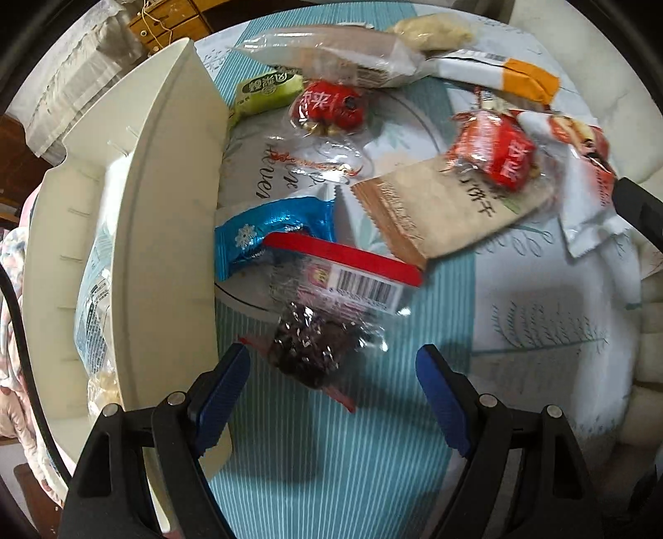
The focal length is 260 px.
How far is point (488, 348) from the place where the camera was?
4.97 inches

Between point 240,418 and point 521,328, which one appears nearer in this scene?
point 521,328

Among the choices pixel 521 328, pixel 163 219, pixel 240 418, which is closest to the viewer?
pixel 163 219

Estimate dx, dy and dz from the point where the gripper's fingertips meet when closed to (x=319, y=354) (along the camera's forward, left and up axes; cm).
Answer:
(0.2, 0.5, -0.4)

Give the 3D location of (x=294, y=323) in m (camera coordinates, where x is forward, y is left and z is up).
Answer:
(0.134, 0.019, -0.022)

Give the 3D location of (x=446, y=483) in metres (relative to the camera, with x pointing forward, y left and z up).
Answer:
(0.118, -0.078, -0.135)

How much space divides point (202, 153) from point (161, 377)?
0.133 m

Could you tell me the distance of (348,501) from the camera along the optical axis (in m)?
0.127

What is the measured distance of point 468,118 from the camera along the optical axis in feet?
0.363

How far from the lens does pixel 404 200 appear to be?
5.18 inches

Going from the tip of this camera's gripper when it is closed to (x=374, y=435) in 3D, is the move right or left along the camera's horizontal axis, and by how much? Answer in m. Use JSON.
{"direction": "right", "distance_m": 0.027}

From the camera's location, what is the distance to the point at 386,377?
13.4 cm

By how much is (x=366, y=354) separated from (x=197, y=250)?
0.372 ft

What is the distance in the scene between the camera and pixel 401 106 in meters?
0.151

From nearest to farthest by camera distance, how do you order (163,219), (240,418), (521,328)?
1. (163,219)
2. (521,328)
3. (240,418)

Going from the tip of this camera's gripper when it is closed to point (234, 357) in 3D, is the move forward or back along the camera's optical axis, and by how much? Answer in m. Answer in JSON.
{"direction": "back", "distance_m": 0.034}

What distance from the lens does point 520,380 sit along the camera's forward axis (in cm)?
11.9

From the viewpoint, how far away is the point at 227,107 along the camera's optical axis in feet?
0.529

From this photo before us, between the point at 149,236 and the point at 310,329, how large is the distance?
0.093m

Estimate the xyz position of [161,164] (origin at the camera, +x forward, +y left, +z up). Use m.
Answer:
(0.096, 0.083, 0.057)

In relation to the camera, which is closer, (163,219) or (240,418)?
(163,219)

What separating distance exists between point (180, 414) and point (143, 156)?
10.7 centimetres

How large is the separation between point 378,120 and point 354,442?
21.1 centimetres

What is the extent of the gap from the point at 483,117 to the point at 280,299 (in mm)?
160

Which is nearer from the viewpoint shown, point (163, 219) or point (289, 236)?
point (163, 219)

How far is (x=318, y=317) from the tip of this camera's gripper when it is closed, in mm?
17

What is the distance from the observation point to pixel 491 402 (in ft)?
0.219
